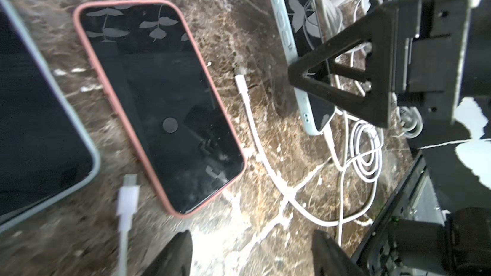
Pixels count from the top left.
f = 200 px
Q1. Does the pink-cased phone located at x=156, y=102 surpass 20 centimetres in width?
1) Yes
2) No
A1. 2

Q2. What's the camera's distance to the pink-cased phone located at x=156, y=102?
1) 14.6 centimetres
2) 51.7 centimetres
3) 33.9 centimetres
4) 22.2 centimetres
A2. 1

